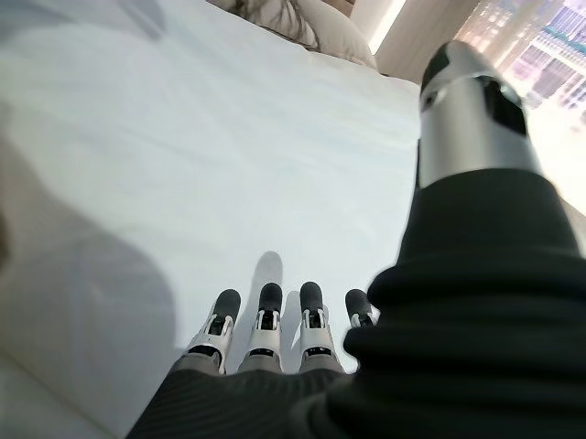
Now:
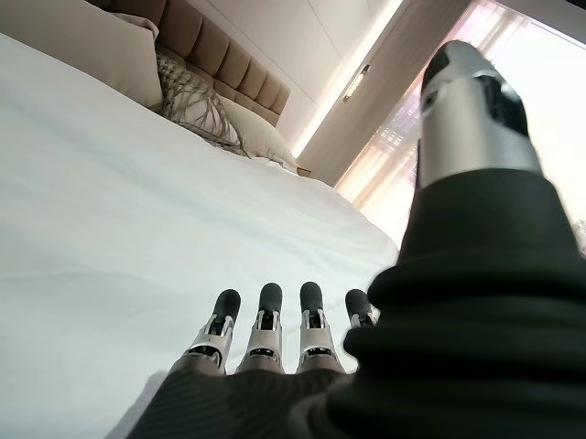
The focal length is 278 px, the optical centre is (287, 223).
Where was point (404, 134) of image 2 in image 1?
[513, 9]
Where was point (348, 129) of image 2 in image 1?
[436, 11]
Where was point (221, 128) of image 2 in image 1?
[297, 28]
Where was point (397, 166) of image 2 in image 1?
[502, 54]
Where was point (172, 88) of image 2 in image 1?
out of view
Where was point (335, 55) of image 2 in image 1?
out of view
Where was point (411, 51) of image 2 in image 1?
out of view
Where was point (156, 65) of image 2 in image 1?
out of view
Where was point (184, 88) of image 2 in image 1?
out of view
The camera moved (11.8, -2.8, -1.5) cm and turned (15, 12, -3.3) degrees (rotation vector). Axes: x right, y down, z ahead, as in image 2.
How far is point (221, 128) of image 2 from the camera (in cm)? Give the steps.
Same point in image 1: (297, 28)
Lens distortion: small
Without the rotation = (297, 28) rotated by (-15, -12, 3.3) degrees = (249, 120)
Shift in x = 249 - 221 = 28 px
Pixels from centre = 249 - 287 = -38 px
Depth = (focal length * move right - pixels from centre * move ahead) / shift = (278 * 11.8 - (-38) * (-1.5)) / 28 = (3280.4 - 57) / 28 = 3223.4 / 28 = 115.1 cm
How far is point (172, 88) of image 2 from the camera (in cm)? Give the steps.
Same point in image 1: out of view, so can't triangulate
Depth ≈ 102.2 cm
